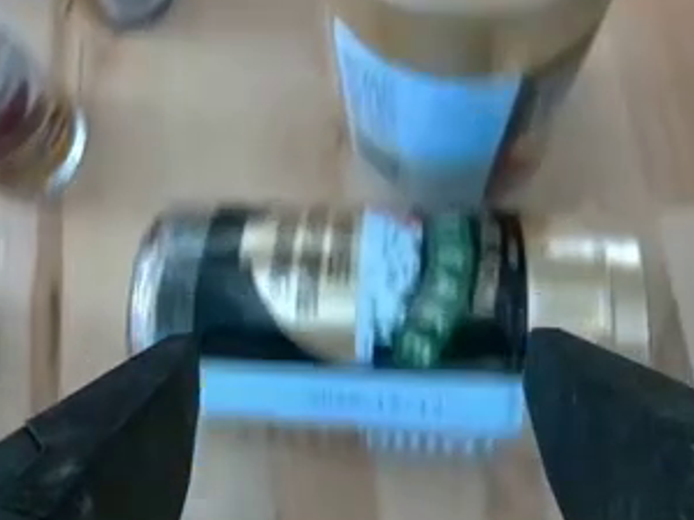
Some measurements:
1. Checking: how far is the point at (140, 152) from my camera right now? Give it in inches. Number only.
9.4
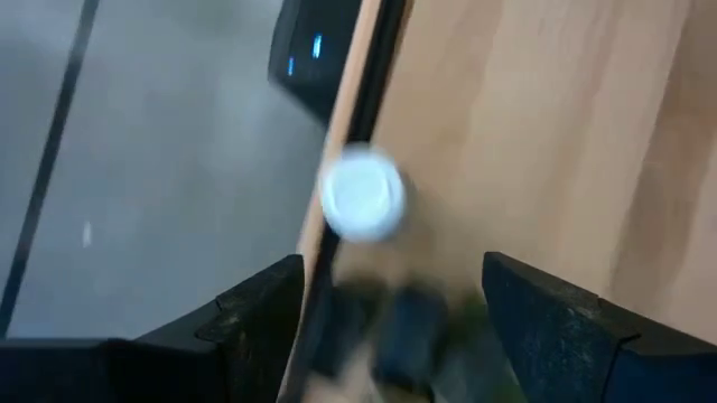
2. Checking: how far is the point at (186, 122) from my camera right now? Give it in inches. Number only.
53.8
